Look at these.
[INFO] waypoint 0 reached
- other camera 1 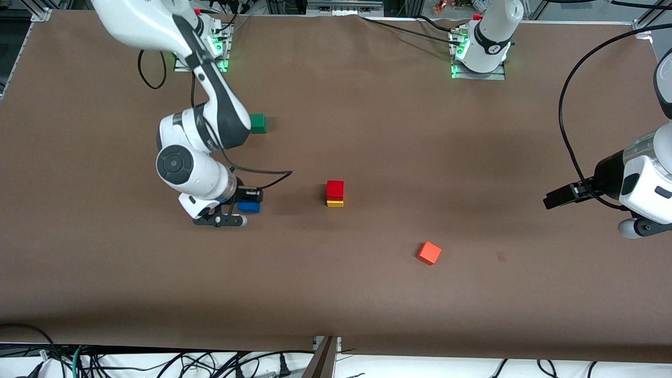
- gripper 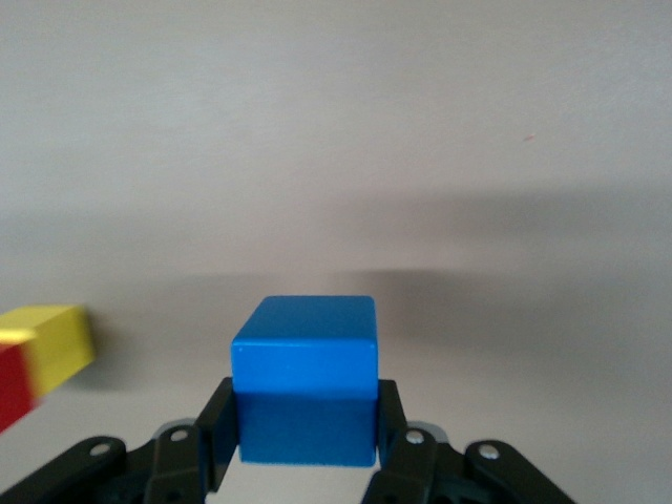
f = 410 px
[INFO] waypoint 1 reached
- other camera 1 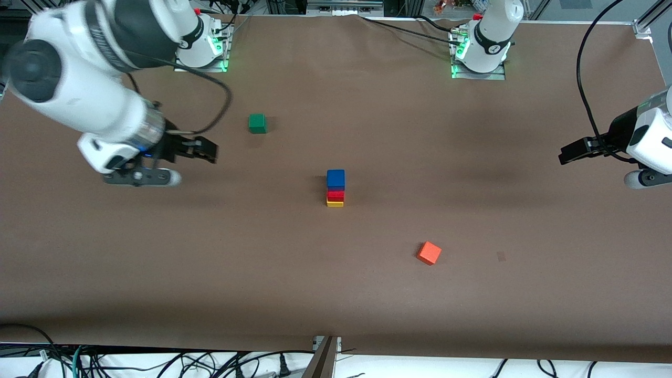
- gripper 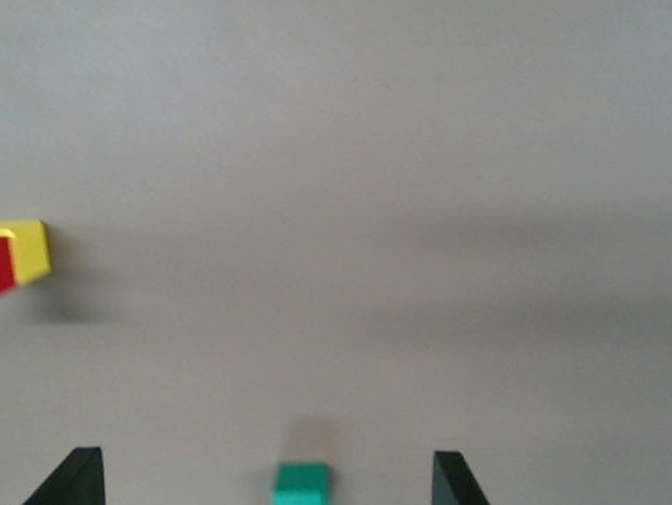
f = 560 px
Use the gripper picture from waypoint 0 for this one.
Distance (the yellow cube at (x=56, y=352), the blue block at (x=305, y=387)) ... 24.3 cm
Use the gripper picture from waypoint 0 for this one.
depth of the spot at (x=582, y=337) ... 28.6 cm
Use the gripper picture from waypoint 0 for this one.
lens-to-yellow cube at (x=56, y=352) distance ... 28.8 cm
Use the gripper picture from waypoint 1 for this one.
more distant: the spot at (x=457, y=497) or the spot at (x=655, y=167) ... the spot at (x=655, y=167)
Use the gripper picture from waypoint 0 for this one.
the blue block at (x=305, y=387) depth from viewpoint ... 13.8 cm
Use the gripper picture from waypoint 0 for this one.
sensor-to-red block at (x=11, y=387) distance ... 25.4 cm
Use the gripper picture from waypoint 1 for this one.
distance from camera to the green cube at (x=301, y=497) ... 52.8 cm
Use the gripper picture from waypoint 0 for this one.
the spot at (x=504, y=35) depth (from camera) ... 24.4 cm
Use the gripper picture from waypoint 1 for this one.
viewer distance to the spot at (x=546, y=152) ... 48.6 cm
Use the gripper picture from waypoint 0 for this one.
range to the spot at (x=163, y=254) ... 30.3 cm
